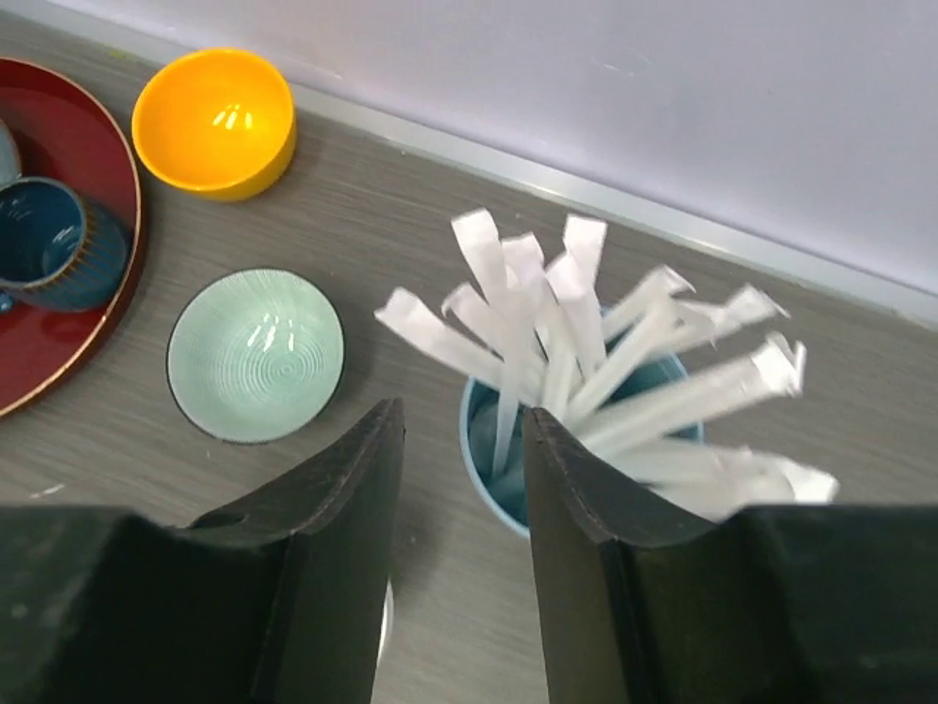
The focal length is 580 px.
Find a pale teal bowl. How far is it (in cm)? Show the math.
Pixel: (255, 355)
Opposite edges: (174, 397), (335, 316)
Apparent size = sqrt((335 - 174)^2 + (397 - 316)^2) = 180 px
Real size ≈ 10.9 cm
Distance = focal length * real size / apparent size = 580 * 10.9 / 180 = 35.1 cm
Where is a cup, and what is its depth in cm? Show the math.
Pixel: (60, 241)
Opposite edges: (64, 185), (64, 311)
Apparent size = 311 - 185 = 126 px
Real size ≈ 8.3 cm
Distance = focal length * real size / apparent size = 580 * 8.3 / 126 = 38.2 cm
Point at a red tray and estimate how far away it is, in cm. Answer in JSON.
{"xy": [69, 140], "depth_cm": 45.1}
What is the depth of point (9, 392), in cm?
40.3
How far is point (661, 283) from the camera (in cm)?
22.1
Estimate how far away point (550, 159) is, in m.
0.459
